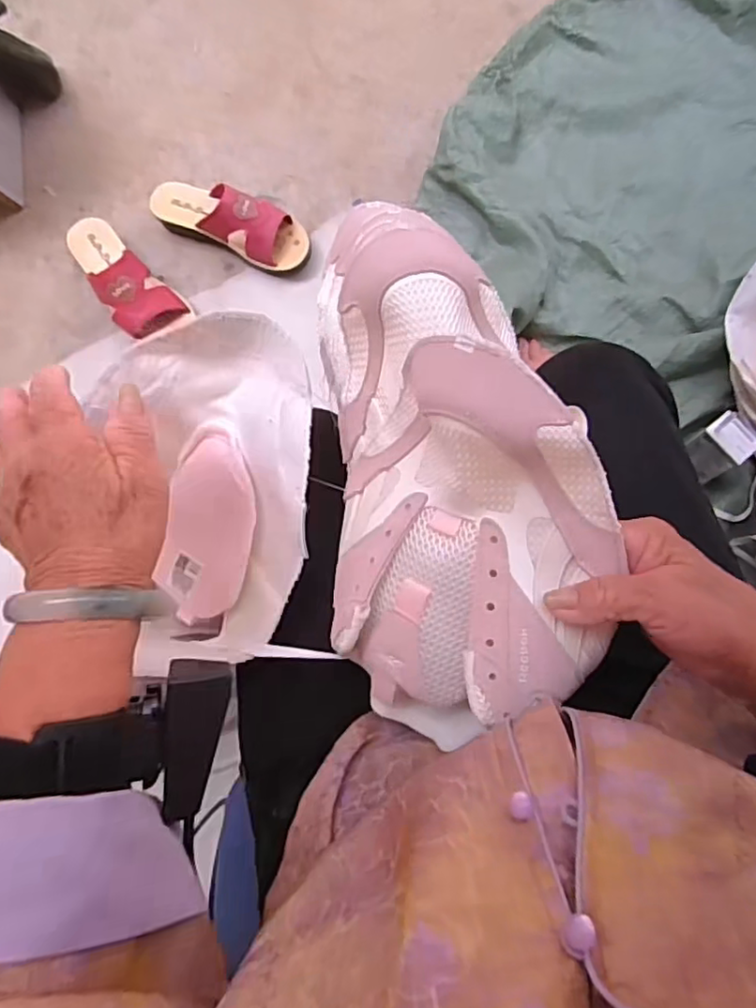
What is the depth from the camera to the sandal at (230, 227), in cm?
83.3
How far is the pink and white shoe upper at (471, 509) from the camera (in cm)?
31.9
